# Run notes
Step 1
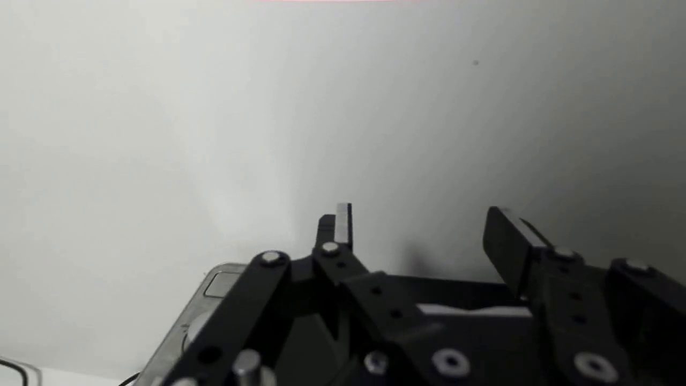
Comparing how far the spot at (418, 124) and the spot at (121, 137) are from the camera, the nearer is the spot at (418, 124).
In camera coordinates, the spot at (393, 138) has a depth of 24.2 cm.
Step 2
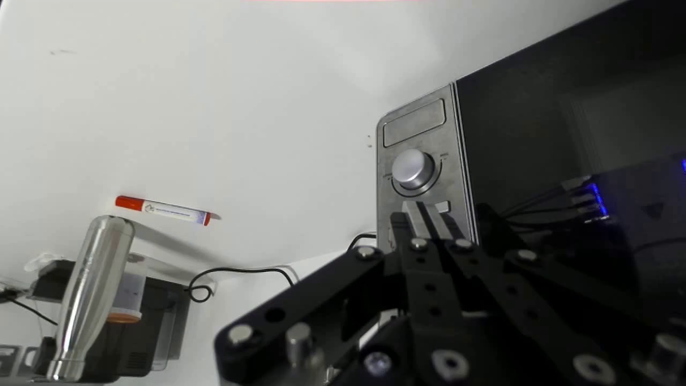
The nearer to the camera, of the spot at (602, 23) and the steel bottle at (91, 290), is the spot at (602, 23).
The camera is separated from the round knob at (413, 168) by 28.2 cm.
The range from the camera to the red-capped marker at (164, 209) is 58.1 cm.
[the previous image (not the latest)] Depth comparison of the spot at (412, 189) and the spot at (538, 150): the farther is the spot at (412, 189).
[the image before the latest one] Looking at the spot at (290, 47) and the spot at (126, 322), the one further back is the spot at (126, 322).
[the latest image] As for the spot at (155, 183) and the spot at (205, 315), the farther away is the spot at (205, 315).
